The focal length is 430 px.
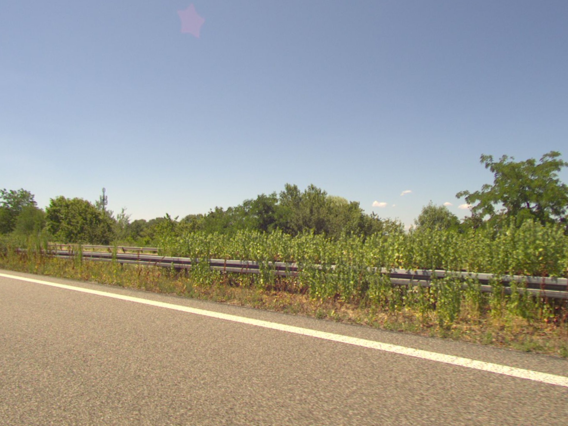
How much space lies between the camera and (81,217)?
2946 inches

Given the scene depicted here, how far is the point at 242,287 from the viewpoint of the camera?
10.4m

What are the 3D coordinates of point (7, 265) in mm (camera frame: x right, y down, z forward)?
(-12441, 2311, 19266)

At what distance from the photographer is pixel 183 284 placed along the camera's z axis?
461 inches

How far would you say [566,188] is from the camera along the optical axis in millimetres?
26689

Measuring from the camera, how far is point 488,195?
92.9 ft

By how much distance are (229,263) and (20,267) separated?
1176 cm

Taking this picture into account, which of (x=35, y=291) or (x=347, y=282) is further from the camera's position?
(x=35, y=291)

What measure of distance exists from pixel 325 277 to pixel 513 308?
3259 millimetres

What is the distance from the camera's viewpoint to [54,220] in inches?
3083

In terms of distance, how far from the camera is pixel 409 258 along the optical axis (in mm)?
8075

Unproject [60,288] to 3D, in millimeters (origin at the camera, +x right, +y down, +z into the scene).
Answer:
(-6126, 2018, 11702)

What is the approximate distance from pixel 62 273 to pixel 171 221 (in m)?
41.7

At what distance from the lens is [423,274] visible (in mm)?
7681

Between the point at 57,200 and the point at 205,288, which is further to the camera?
the point at 57,200

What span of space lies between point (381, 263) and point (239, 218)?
38538 millimetres

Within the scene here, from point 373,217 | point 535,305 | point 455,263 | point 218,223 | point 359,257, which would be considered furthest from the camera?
point 218,223

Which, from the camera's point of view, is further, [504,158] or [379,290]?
[504,158]

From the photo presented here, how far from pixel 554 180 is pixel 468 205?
209 inches

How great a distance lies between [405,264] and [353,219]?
30.7 meters

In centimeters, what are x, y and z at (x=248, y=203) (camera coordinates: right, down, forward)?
(-371, -94, 4429)

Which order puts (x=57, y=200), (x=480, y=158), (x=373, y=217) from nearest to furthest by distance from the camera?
(x=480, y=158) < (x=373, y=217) < (x=57, y=200)

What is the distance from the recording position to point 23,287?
12.1 m
